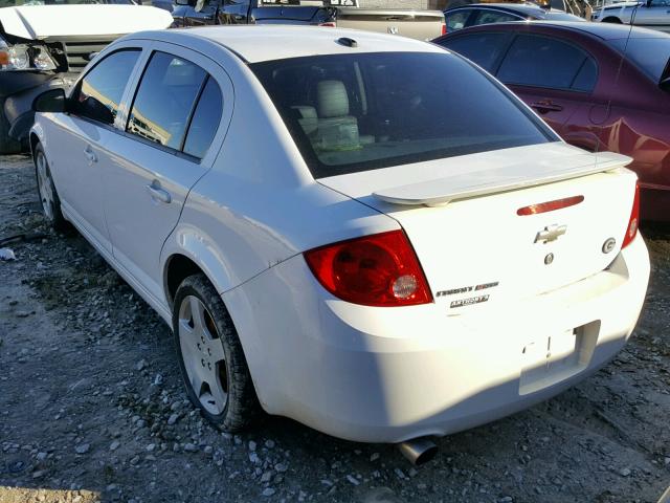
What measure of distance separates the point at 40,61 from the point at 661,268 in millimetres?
6101

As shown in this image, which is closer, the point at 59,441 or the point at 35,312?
the point at 59,441

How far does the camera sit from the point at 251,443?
276 centimetres

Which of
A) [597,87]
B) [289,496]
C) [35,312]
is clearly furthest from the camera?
[597,87]

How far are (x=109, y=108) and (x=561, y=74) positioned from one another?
331 cm

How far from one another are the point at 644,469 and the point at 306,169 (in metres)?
1.76

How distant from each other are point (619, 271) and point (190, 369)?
1.86m

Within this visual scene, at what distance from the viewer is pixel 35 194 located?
6242 millimetres

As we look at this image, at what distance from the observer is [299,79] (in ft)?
9.05

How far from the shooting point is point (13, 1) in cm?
785

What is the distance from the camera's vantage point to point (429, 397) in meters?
2.11

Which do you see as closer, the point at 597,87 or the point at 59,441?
the point at 59,441

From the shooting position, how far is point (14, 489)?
255cm

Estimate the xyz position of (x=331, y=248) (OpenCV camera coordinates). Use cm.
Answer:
(-1, -1, 208)

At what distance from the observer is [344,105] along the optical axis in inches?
108

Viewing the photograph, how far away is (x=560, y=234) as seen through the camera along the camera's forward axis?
2.31 m

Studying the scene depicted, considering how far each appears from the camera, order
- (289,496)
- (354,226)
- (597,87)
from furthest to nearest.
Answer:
(597,87) → (289,496) → (354,226)

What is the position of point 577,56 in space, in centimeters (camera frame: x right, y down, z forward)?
(182, -147, 500)

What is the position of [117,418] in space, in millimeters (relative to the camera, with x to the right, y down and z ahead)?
(-967, 744, 2969)

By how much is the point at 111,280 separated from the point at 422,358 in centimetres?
288

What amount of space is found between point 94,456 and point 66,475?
13 centimetres

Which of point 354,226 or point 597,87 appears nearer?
point 354,226

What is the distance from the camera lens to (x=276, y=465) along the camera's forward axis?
2.65 metres
